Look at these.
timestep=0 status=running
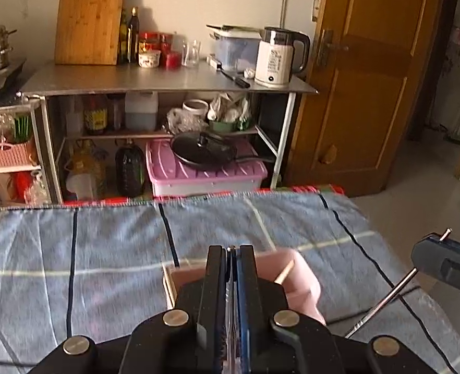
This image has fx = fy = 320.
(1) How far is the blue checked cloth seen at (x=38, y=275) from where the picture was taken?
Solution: 0.41 meters
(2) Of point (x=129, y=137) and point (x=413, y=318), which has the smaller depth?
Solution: point (x=413, y=318)
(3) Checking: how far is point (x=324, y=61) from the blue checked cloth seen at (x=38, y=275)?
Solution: 1.38 meters
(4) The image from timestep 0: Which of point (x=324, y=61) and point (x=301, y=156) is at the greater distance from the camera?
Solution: point (x=301, y=156)
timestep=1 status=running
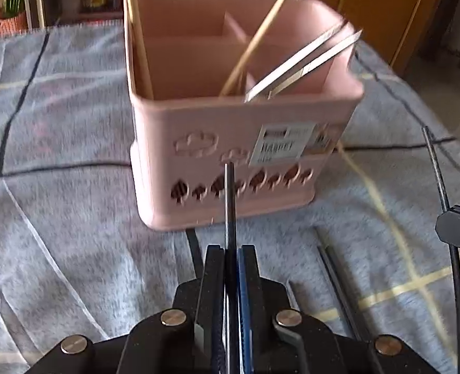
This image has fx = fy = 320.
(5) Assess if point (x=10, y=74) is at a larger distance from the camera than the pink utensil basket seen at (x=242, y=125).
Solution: yep
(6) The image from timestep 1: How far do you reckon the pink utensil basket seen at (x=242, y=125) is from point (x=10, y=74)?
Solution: 0.34 meters
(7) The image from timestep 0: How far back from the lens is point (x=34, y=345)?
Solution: 0.32 meters
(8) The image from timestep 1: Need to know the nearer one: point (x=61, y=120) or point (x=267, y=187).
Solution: point (x=267, y=187)
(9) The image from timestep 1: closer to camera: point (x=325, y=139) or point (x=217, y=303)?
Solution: point (x=217, y=303)
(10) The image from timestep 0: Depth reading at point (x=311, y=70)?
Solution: 1.36 meters
